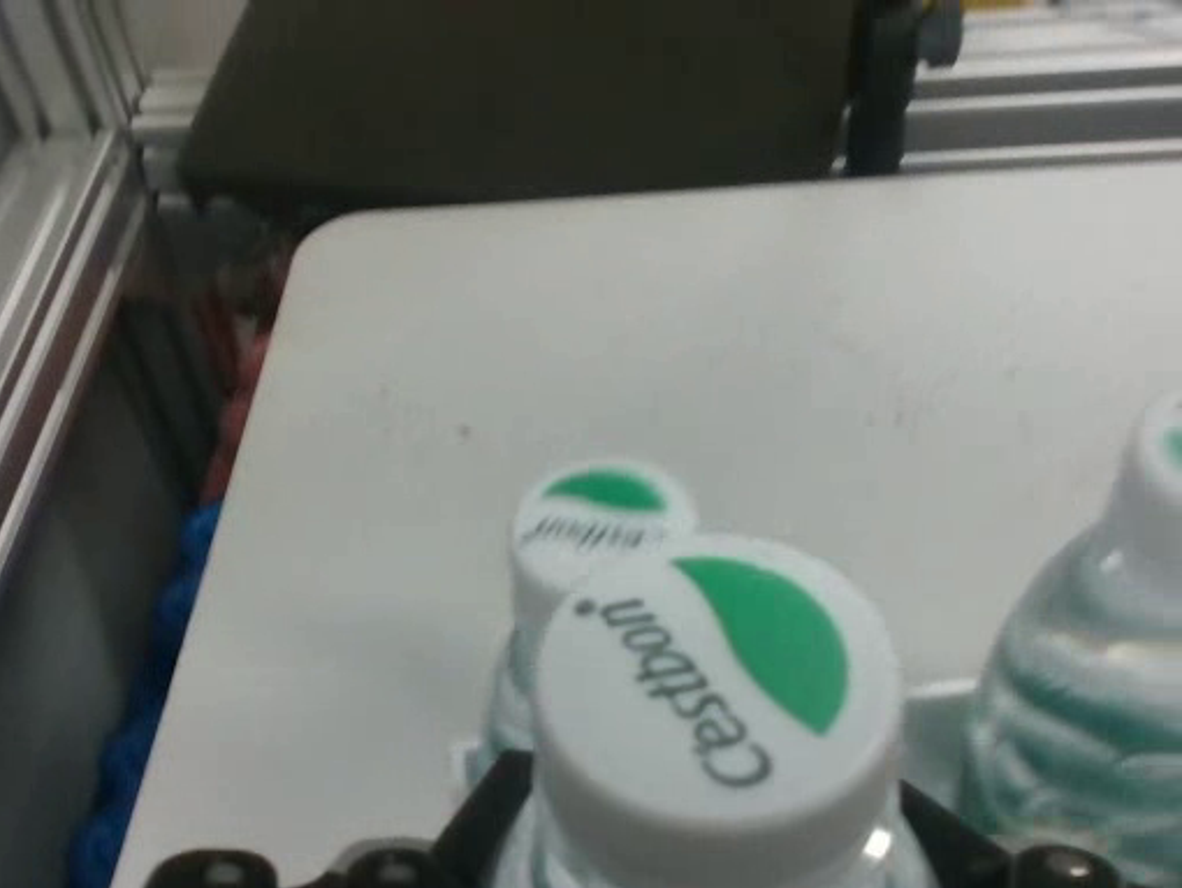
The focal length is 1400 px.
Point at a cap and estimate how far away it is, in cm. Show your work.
Pixel: (721, 701)
Edge pixels: (538, 725), (900, 725)
Apparent size = 900 - 538 = 362 px
Actual size: about 3.4 cm
Distance from the camera = focal length * actual size / apparent size = 1400 * 3.4 / 362 = 13.1 cm
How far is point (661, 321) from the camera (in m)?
0.55
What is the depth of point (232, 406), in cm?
91.4
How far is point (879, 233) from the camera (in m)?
0.56
